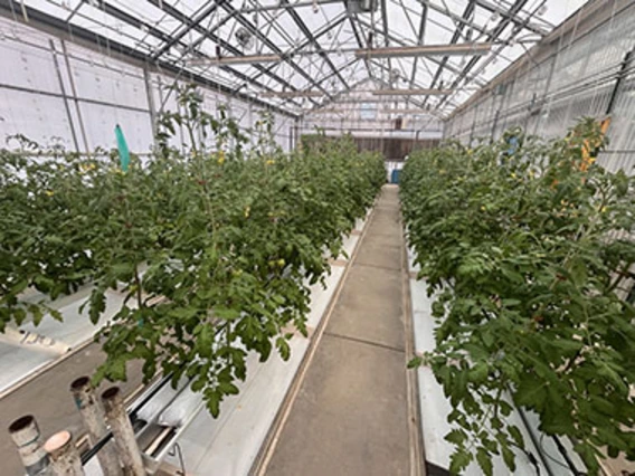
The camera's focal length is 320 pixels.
Need the farther of the green flag marker and the overhead lamp at [426, 50] from the camera. Answer: The overhead lamp, by depth.
How much distance separates the camera from point [48, 70] (feet)? No need to be exact. Answer: 16 ft from the camera.
Check: point [587, 383] nearer than 8.5 ft to camera? Yes or no? Answer: yes
i need the depth for point [160, 401]
Give it in feet. No need to be exact. Answer: It's about 6 ft away.
I'm wondering how far the green flag marker at [122, 149] is from point [160, 401]. Give it in feet. No need to be exact. Answer: 6 ft or so.
